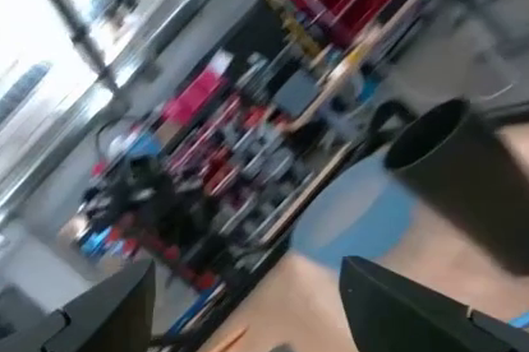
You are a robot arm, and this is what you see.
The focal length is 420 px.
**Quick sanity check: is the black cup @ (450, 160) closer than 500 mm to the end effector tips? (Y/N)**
Y

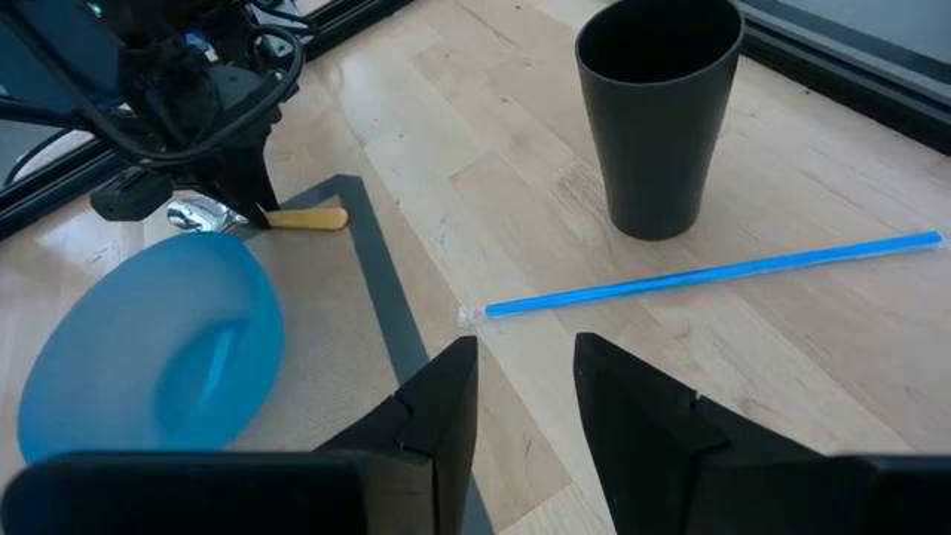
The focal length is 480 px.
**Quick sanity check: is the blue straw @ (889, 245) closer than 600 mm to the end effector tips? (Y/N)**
Y

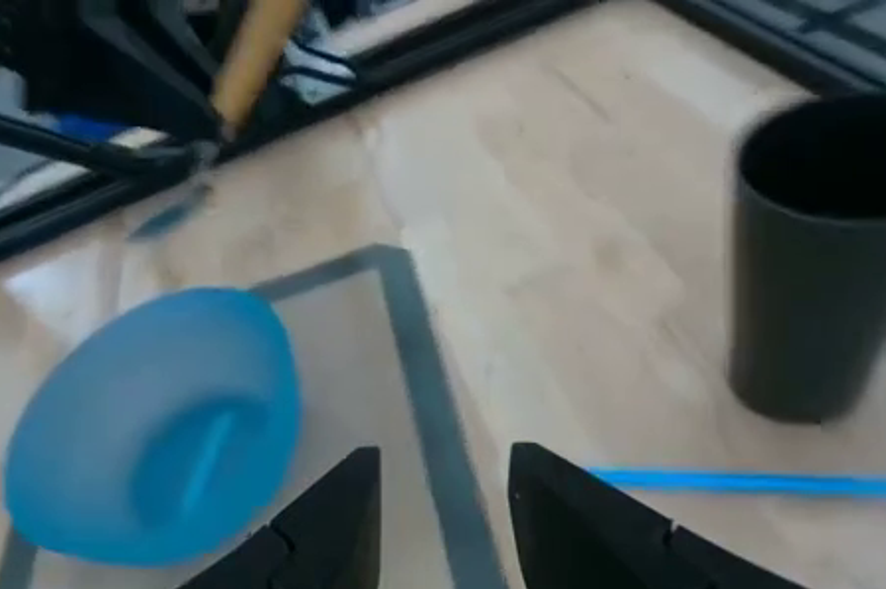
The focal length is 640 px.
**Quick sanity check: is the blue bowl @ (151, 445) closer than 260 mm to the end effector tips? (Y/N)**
N

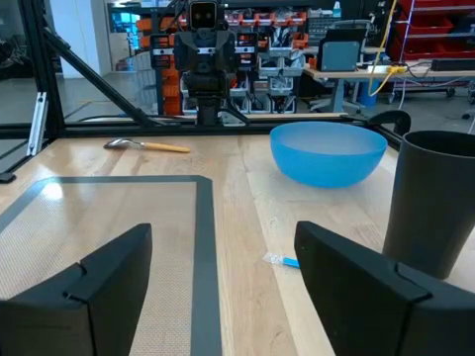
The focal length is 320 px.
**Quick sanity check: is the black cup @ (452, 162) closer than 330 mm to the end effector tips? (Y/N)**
Y

